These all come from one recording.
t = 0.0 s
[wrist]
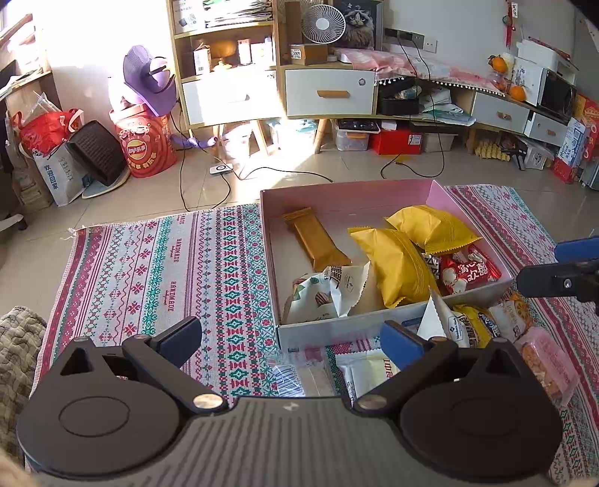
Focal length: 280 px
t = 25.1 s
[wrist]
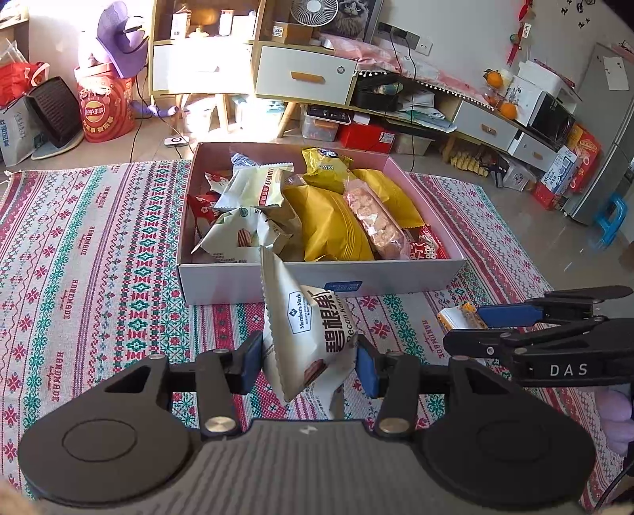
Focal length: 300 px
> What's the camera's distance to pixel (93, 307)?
19.3cm
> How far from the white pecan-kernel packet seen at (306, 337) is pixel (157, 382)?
6.6cm
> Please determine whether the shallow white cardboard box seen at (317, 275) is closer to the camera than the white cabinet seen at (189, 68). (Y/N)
Y
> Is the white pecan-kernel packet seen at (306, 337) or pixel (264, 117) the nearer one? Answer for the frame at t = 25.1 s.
the white pecan-kernel packet seen at (306, 337)
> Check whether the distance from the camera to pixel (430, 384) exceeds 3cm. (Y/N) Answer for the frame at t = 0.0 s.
Y
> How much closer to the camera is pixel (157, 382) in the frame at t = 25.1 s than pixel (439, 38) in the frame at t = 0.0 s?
88.9cm
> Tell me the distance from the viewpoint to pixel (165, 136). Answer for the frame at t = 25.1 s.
97.8cm
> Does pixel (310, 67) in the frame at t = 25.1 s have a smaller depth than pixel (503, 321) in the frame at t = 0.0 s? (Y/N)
N
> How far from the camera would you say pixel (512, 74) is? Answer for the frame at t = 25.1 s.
110.4cm
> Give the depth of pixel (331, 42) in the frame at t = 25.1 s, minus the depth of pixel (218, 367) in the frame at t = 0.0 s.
64.3cm
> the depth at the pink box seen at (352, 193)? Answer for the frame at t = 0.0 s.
35.8cm
